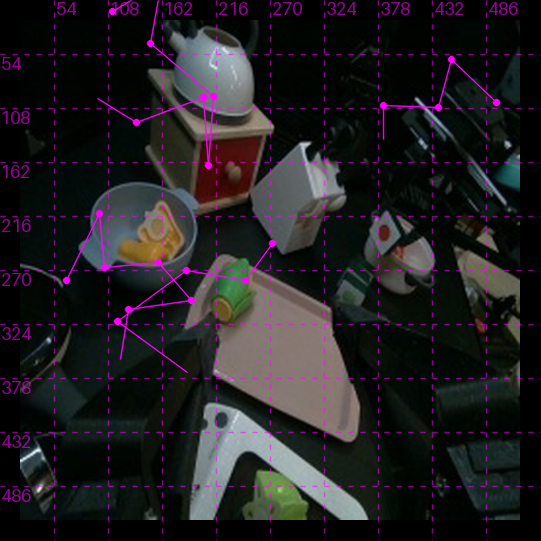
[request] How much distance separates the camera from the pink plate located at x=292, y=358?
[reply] 41.4cm
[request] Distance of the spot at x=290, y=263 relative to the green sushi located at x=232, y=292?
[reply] 15.9cm
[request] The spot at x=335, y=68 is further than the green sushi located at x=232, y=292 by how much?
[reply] 37.8cm
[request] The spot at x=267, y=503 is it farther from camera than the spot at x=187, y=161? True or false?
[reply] false
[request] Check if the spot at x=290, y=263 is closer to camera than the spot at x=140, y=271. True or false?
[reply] false
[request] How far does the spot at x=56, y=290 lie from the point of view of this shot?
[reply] 31.6cm
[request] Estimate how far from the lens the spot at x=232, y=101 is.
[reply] 46.4cm
